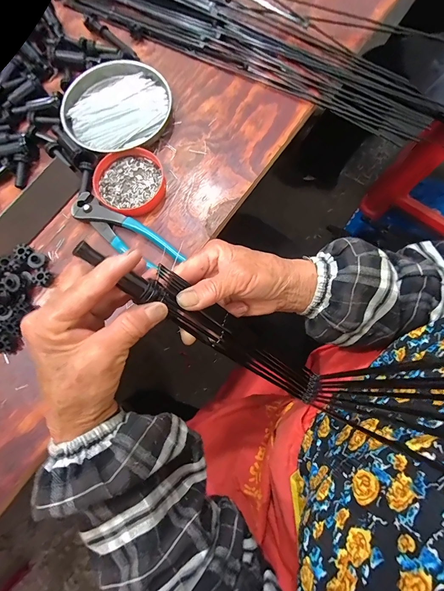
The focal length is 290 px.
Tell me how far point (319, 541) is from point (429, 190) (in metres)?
1.350

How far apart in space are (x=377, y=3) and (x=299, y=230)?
81.8 centimetres

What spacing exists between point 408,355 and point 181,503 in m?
0.223

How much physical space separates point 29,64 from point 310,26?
0.375 m

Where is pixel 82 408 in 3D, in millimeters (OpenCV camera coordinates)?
(-97, 78, 204)

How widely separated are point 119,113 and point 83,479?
1.295ft

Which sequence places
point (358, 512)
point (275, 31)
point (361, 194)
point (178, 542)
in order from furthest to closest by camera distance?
1. point (361, 194)
2. point (275, 31)
3. point (178, 542)
4. point (358, 512)

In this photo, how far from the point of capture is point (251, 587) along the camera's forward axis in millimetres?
218

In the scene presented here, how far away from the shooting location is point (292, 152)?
1.118 m

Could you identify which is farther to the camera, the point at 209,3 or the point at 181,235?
the point at 209,3

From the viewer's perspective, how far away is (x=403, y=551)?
15.5 centimetres

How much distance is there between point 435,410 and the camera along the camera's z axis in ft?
0.629

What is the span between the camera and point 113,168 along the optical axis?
1.160 ft

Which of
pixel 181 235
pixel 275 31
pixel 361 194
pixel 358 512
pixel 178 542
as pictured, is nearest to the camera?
pixel 358 512

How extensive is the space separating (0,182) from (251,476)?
19.90 inches

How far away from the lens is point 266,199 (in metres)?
1.184

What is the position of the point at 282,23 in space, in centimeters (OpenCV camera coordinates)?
(8.0, -35.8, 38.8)

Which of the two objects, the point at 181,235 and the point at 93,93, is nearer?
the point at 181,235

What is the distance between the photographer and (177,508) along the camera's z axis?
239 millimetres

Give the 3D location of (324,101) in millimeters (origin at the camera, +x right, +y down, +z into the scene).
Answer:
(128, -242, 367)

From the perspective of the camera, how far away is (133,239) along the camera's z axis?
336mm

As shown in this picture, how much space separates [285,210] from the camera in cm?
120.1
